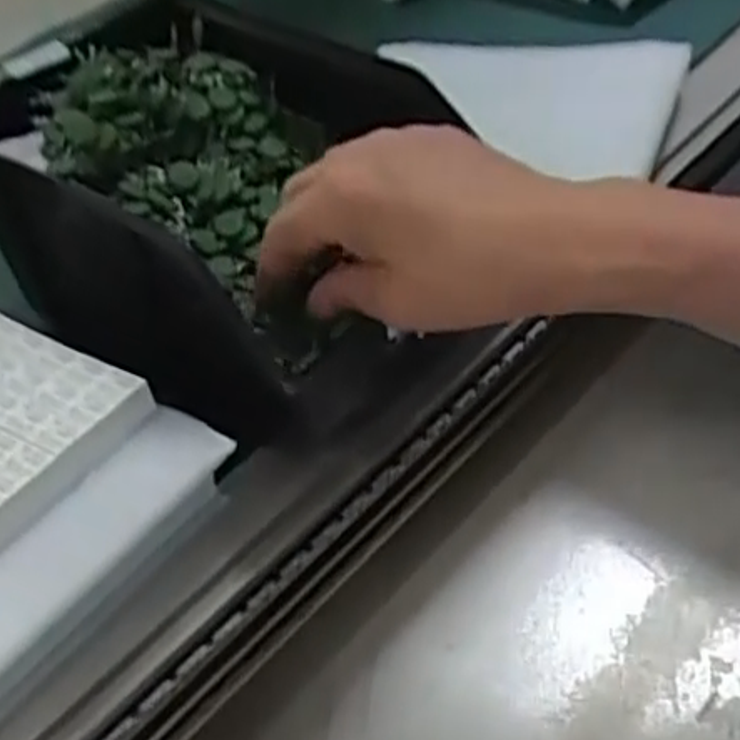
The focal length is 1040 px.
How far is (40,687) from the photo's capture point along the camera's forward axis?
0.376 m

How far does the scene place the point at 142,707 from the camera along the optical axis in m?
0.388

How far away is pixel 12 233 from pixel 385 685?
27.5 cm

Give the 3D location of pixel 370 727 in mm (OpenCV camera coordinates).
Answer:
(0, 164, 472)

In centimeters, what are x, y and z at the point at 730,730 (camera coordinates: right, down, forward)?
(16.3, 16.3, 46.1)

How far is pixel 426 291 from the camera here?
0.375 meters

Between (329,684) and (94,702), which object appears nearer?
(94,702)

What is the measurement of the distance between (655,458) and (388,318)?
24.3 cm

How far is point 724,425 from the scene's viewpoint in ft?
1.882

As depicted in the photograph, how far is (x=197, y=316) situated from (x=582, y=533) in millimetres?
248

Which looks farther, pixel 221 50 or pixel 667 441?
pixel 667 441

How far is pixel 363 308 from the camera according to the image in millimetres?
407

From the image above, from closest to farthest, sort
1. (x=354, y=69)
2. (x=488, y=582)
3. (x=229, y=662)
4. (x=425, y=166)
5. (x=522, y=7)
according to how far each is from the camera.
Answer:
(x=425, y=166) → (x=229, y=662) → (x=354, y=69) → (x=488, y=582) → (x=522, y=7)

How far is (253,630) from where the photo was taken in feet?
1.385

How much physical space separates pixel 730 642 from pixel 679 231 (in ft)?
0.782

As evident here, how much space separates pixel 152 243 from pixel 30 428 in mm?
84

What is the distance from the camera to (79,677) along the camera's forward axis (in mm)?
383

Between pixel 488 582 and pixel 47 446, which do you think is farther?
pixel 488 582

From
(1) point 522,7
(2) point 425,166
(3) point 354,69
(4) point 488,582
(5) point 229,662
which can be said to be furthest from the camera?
(1) point 522,7

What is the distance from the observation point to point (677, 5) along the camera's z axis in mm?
898

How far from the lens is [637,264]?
345mm

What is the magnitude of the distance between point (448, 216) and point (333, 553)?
160 mm

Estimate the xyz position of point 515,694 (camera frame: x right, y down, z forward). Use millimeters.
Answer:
(69, 153, 486)
